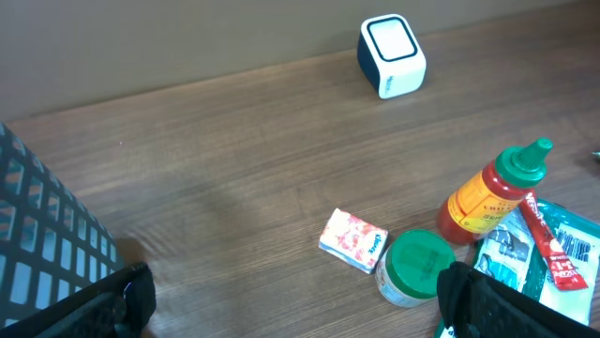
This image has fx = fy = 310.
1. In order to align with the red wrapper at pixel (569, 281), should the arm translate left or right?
right
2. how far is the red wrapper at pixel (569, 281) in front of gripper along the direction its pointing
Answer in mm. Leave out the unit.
188
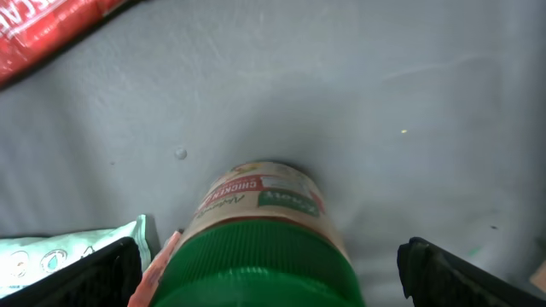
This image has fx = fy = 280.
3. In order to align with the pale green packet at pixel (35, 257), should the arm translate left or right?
left
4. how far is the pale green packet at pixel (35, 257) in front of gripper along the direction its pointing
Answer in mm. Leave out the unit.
29
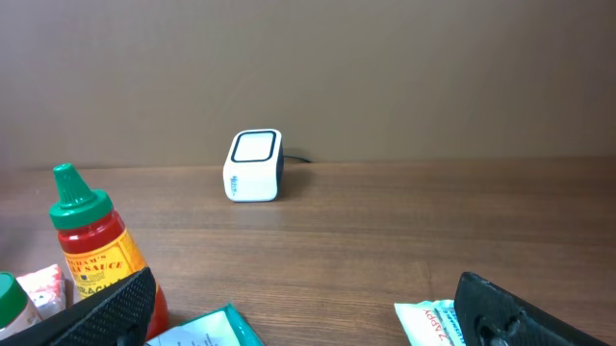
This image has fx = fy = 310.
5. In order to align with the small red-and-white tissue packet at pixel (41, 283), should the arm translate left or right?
left
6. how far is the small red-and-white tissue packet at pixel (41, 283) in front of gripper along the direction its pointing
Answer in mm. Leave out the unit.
191
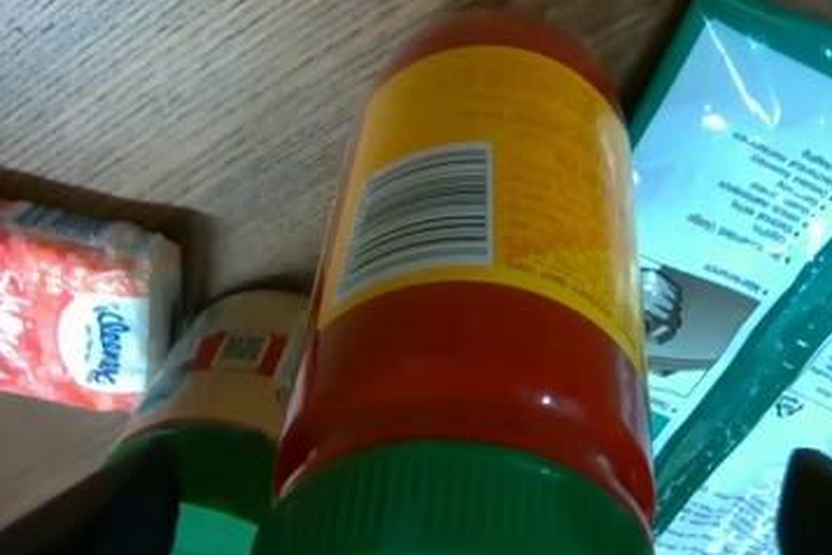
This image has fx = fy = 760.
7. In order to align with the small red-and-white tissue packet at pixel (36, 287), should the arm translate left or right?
left
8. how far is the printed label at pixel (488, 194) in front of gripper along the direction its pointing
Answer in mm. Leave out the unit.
23
